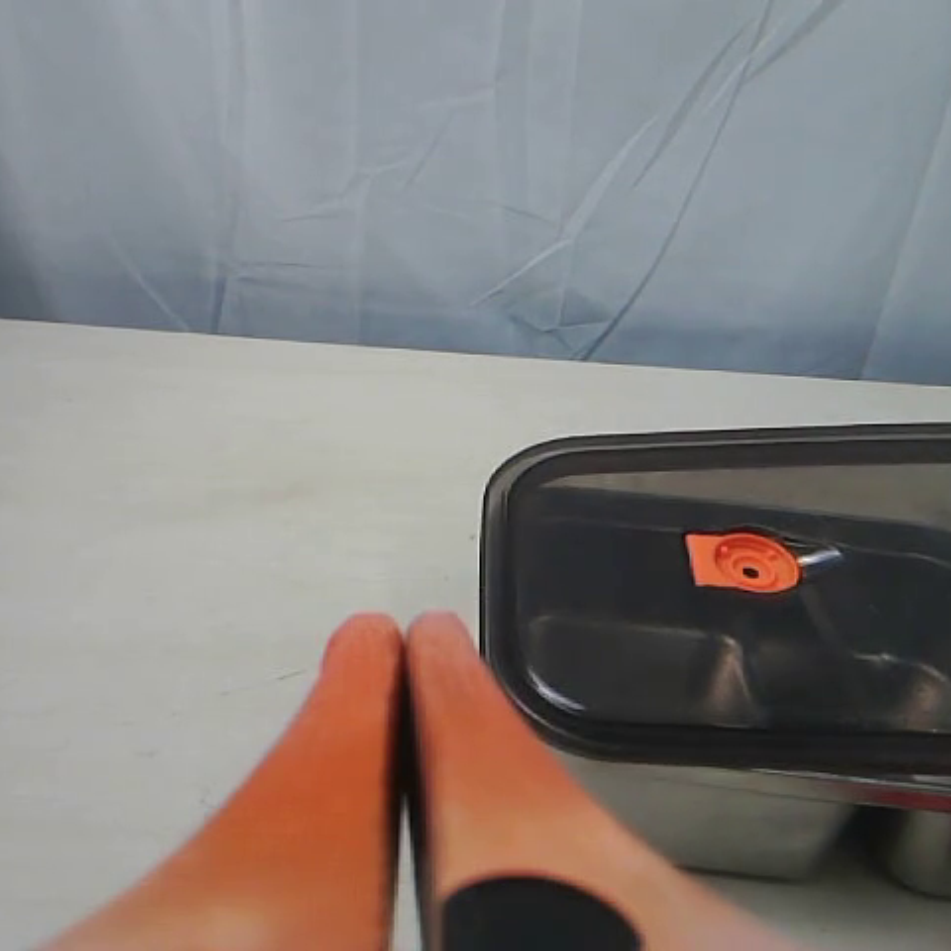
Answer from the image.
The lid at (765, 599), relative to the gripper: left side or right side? right
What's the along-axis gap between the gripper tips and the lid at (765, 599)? roughly 7.8 in
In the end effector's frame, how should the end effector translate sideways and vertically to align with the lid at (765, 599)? right 5.0 in and down 4.0 in
